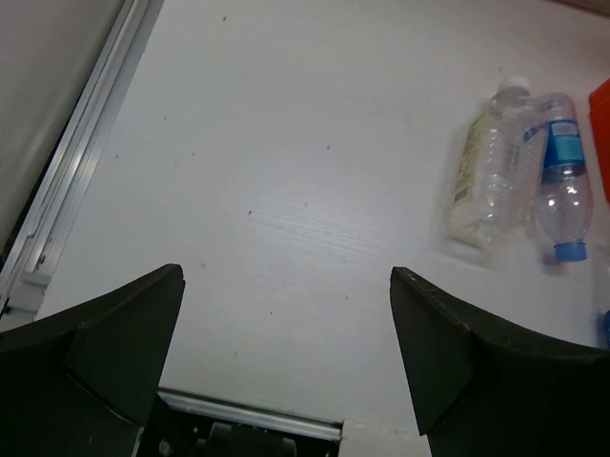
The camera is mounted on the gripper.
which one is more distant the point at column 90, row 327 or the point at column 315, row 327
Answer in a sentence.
Between the point at column 90, row 327 and the point at column 315, row 327, the greater distance from the camera belongs to the point at column 315, row 327.
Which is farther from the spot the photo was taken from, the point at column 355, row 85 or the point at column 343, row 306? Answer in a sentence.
Comparing how far the point at column 355, row 85 and the point at column 343, row 306 are from the camera, the farther is the point at column 355, row 85.
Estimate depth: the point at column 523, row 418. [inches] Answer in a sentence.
The range from the camera to the point at column 523, row 418 is 2.5 inches.
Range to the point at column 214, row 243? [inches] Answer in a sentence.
From the viewpoint of this photo, the point at column 214, row 243 is 17.0 inches away.
